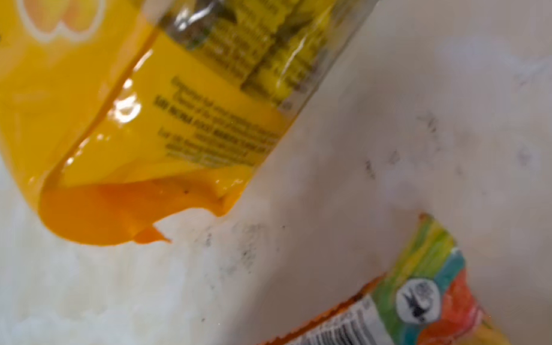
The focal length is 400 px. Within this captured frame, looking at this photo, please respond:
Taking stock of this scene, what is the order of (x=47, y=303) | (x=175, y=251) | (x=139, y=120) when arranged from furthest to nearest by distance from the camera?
(x=47, y=303) > (x=175, y=251) > (x=139, y=120)

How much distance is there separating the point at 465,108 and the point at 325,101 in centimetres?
4.5

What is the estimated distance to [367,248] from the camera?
12.4cm

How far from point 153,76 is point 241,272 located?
76 millimetres

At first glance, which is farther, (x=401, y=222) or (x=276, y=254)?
(x=276, y=254)

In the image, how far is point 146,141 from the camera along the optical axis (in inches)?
4.11

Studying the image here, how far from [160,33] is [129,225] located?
0.193 ft

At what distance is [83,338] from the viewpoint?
0.621ft

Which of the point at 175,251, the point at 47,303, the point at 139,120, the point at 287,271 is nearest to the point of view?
the point at 139,120

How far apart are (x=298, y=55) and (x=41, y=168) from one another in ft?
0.226

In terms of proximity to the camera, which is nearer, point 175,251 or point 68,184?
point 68,184

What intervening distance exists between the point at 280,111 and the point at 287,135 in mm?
24

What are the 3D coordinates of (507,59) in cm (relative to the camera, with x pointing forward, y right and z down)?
(11.0, 6.5, -2.9)

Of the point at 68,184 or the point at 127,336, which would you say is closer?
the point at 68,184

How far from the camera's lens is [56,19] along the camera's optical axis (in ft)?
0.365

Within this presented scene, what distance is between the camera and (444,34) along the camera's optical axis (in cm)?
12.0

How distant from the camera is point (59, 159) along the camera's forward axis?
103mm

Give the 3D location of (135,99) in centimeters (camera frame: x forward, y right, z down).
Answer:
(9.9, -3.1, -1.5)

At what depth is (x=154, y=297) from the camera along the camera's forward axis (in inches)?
6.67

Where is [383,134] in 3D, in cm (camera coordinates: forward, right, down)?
(12.6, 3.4, -1.1)

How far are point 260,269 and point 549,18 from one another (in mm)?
113

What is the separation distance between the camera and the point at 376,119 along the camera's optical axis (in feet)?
0.419

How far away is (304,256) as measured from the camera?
13.6cm
